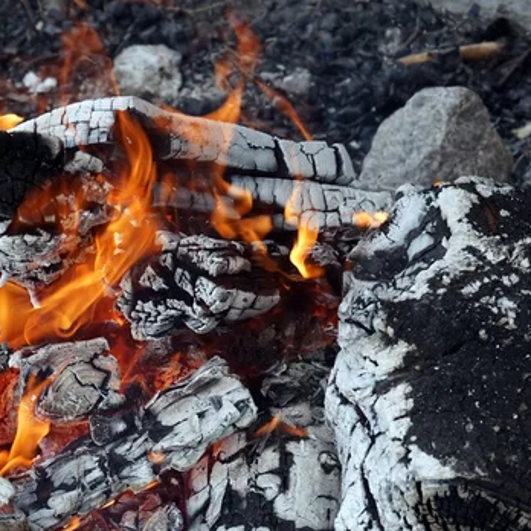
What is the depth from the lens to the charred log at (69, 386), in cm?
263.3
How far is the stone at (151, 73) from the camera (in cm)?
434.4
